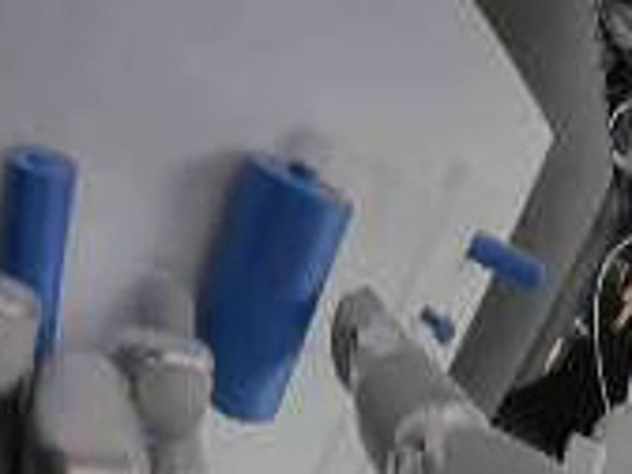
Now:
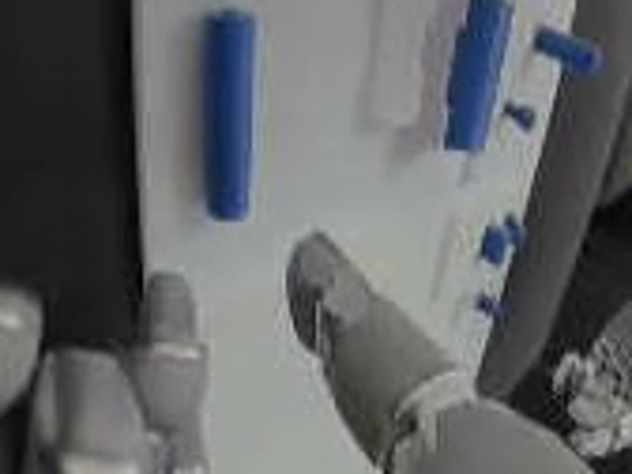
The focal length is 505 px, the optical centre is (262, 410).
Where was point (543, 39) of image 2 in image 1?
[479, 245]
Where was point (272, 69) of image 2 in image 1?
[123, 232]
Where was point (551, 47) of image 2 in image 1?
[485, 254]
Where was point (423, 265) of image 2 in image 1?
[298, 467]
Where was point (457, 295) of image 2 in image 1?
out of view
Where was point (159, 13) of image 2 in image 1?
out of view
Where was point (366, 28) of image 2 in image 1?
hidden
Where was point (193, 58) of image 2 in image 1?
[7, 199]
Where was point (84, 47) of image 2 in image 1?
out of view
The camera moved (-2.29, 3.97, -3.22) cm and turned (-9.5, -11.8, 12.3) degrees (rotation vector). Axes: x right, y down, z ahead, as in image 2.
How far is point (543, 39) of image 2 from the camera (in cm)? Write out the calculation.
Match in image 1: (479, 245)
Lens distortion: too large to triangulate
Estimated depth ~ 25.2 cm
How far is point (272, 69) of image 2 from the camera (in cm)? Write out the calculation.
Match in image 1: (123, 232)
Lens distortion: too large to triangulate
Estimated depth ~ 15.3 cm
